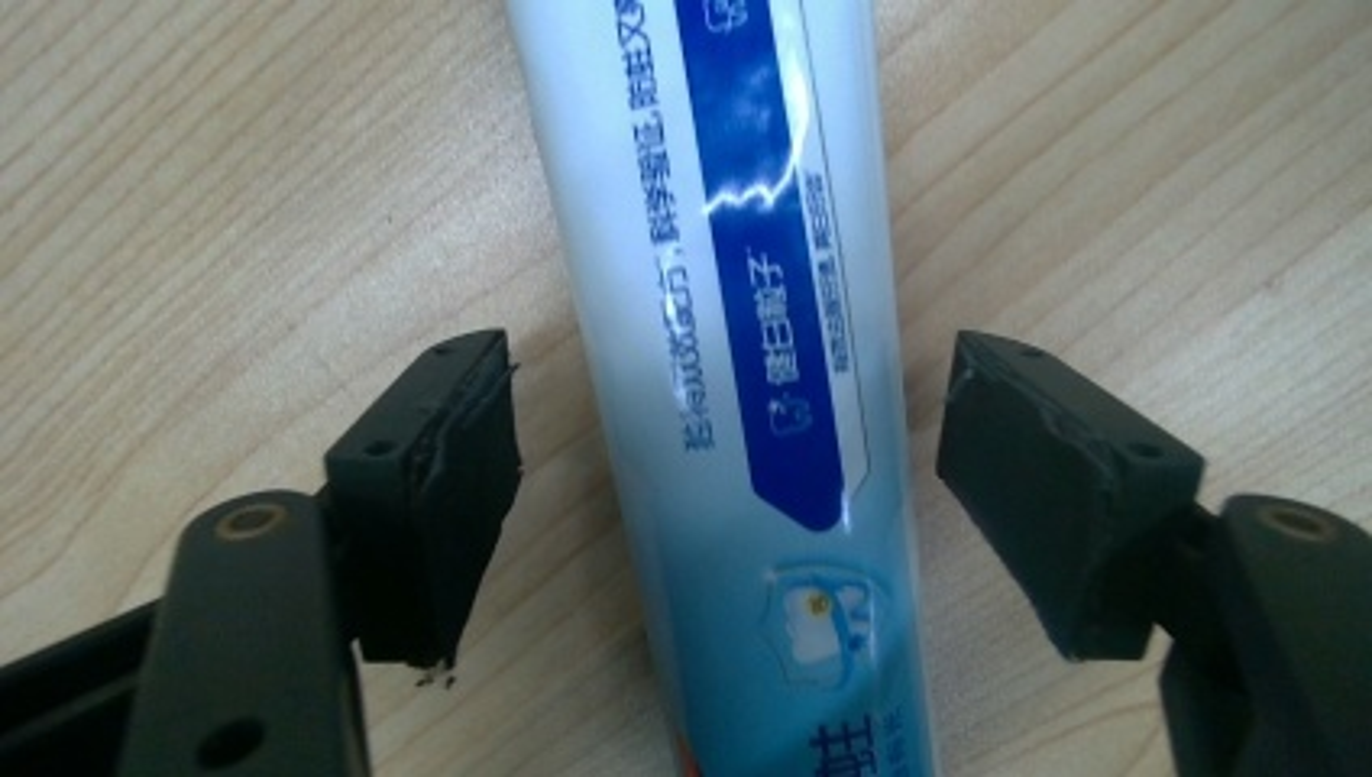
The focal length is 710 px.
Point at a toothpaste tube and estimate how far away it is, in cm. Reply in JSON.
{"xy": [703, 98], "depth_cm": 7.7}
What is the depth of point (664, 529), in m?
0.087
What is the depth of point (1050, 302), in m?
0.109
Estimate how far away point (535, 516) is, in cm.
11.6
